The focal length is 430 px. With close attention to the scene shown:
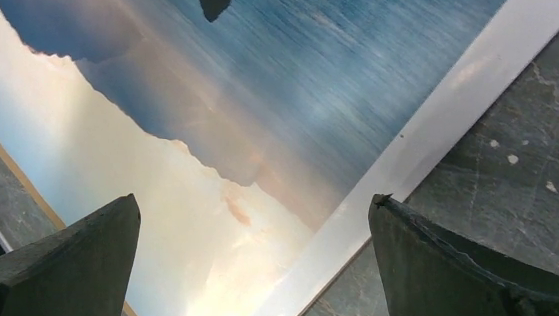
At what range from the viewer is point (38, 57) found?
0.868 ft

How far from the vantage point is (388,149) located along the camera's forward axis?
163mm

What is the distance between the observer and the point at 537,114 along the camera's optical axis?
137 mm

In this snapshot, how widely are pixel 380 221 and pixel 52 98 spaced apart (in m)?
0.224

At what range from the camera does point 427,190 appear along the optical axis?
0.159 metres

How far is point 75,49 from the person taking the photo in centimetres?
24.4

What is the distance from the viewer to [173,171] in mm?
223

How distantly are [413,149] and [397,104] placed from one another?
0.68 inches

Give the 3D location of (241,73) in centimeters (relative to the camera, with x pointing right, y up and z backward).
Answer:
(-1.7, 3.7, -18.9)

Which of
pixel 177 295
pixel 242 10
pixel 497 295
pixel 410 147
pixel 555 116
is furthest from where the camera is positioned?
pixel 177 295

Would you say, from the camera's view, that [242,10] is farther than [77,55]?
No

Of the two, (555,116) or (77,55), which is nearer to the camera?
(555,116)

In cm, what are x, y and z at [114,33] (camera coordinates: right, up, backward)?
(-8.7, 6.6, -22.4)

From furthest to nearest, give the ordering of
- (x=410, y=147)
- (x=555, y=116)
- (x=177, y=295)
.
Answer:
(x=177, y=295), (x=410, y=147), (x=555, y=116)

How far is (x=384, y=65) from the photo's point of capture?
0.157 meters

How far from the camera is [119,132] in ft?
0.787

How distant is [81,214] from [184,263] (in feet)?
0.299

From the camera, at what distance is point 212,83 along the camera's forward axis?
0.198 meters

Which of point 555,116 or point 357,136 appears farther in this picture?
point 357,136

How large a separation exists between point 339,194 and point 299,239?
0.099 feet

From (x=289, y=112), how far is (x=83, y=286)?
0.108 metres

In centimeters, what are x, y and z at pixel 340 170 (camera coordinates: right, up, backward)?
(2.4, -0.5, -17.5)
